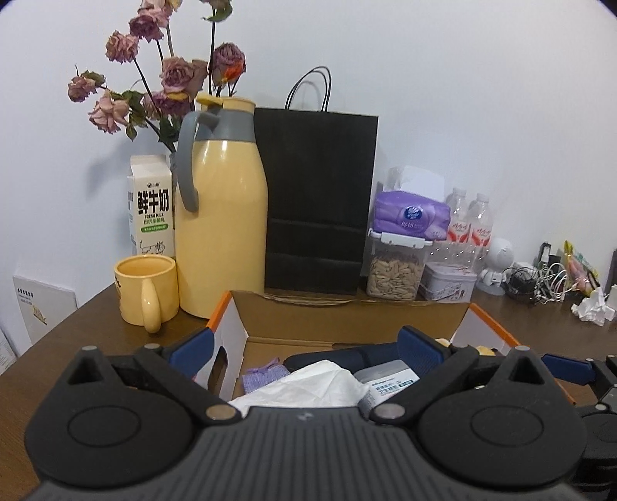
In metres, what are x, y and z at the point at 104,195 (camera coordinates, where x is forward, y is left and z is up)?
(0.601, 0.523, 0.161)

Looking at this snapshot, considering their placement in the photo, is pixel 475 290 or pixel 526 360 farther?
pixel 475 290

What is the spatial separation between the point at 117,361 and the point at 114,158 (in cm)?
70.4

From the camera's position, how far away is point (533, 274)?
564 mm

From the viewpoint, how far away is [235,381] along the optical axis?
273mm

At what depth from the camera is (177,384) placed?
0.226 feet

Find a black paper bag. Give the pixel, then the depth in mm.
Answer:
(316, 200), 495 mm

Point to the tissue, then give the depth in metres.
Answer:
(309, 385), 0.211 metres

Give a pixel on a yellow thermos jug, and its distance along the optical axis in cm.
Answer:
(224, 208), 35.7 cm

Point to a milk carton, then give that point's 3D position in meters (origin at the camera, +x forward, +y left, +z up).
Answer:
(150,204), at (0.433, 0.264, 0.090)

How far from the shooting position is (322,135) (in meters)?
0.46

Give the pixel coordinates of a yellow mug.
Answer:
[147, 289]

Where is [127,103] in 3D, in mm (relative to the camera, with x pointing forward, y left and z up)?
(360, 299, 257)

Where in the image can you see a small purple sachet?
(266, 376)

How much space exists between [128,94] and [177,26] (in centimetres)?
27.1

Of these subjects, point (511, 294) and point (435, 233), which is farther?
point (511, 294)

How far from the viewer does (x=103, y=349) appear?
0.928 ft

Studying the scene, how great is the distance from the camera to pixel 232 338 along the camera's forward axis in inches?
11.82

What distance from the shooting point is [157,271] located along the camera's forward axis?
15.85 inches

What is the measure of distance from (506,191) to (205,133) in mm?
674

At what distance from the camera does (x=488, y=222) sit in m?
0.56

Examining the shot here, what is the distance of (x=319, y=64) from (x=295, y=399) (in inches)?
23.80

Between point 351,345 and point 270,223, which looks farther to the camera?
point 270,223
